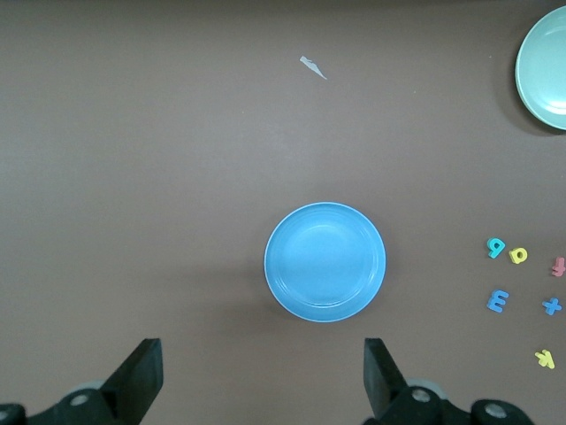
**Question:** Left/right offset of the blue plate near (325, 251) with respect to the end effector in cm?
**Answer:** Around 7.5 cm right.

**Question:** How far does the arm still need to advance before the fingertips are even with the blue plate near (325, 251) in cm?
**Answer:** 40.6 cm or so.

